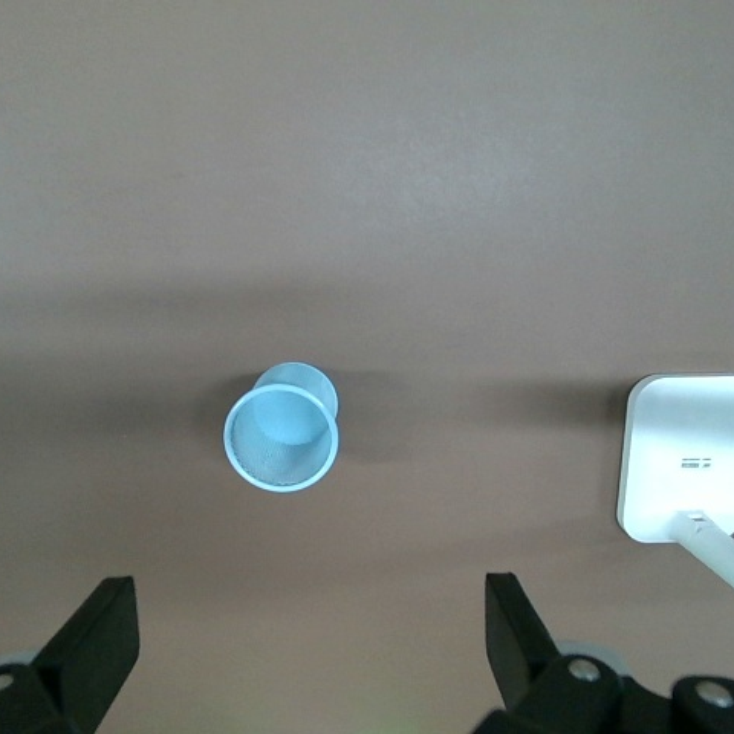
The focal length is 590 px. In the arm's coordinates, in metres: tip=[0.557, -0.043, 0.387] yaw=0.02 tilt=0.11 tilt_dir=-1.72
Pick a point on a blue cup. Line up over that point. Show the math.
Blue cup: at (280, 430)
Spot straight below the gripper: (342, 339)
Gap right in the picture ~ -0.059 m
Gap up in the picture ~ -0.084 m
Picture right, in the arm's axes = (cos(yaw), sin(yaw)) = (cos(0.02), sin(0.02)) = (1.000, 0.020)
Picture up, in the arm's axes = (-sin(yaw), cos(yaw)) = (-0.020, 1.000)
Move = gap right * picture right + gap up * picture up = -0.059 * (1.000, 0.020) + (-0.084) * (-0.020, 1.000) = (-0.057, -0.085) m
Target = tip + move = (0.557, -0.043) + (-0.057, -0.085) = (0.500, -0.128) m
Length of the move = sqrt((-0.057)**2 + (-0.085)**2) = 0.102 m
Lined up already (within 0.02 m)? 0.102 >= 0.02, so no
